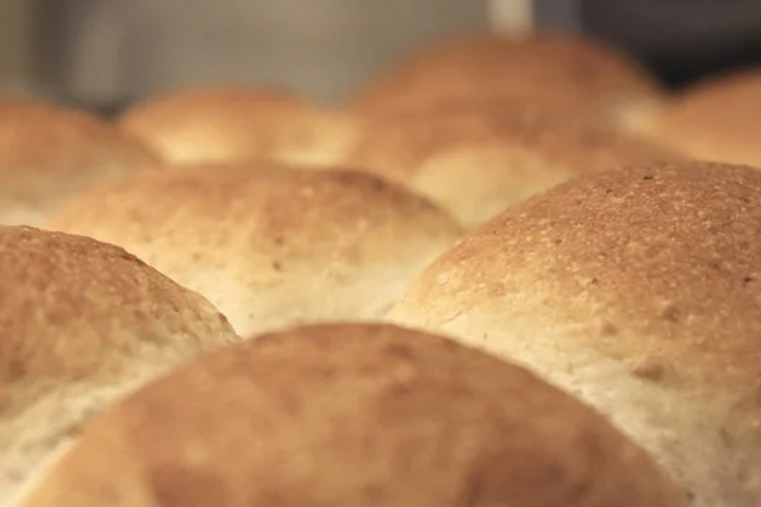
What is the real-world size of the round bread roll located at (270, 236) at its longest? 9.0 centimeters
